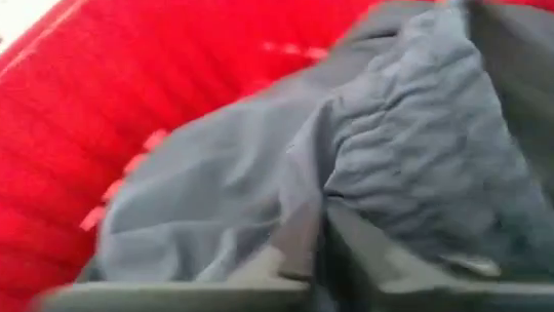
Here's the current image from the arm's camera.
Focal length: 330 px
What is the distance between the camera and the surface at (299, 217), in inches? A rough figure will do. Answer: Roughly 4in.
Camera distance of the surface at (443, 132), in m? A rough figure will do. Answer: Roughly 0.09m.
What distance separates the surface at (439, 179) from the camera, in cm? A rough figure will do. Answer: Roughly 9cm.
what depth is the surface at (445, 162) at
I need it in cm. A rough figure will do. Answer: Roughly 9cm.
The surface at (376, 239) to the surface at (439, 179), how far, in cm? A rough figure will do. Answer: Roughly 3cm.
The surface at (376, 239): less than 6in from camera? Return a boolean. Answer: True
